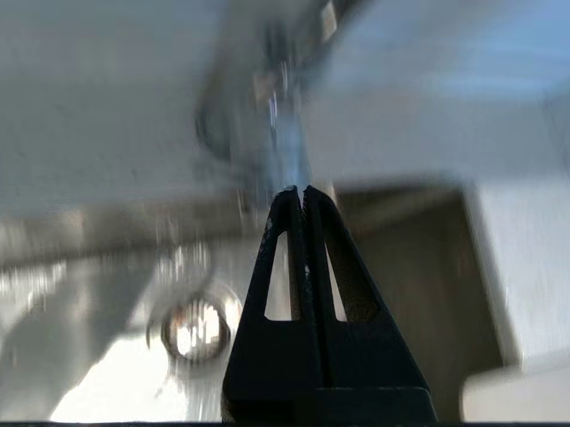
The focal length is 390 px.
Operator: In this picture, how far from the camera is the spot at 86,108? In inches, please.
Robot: I'd say 9.7 in.
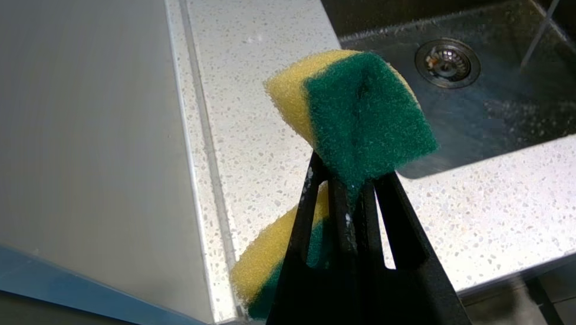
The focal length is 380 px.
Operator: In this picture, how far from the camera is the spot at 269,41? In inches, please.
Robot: I'd say 15.8 in.
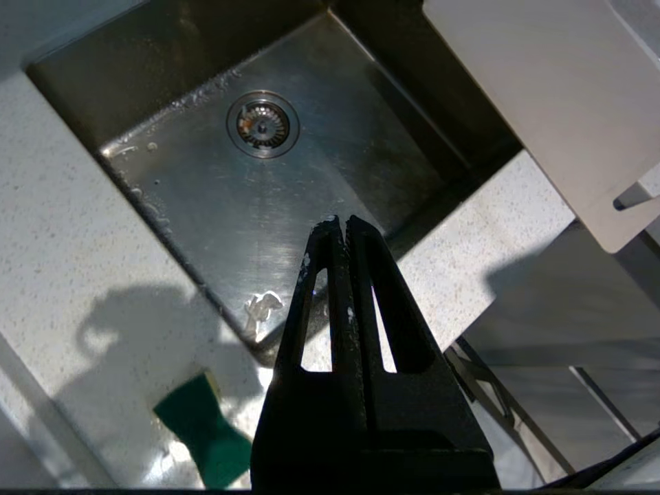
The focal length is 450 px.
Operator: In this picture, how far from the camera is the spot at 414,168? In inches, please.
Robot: I'd say 29.2 in.
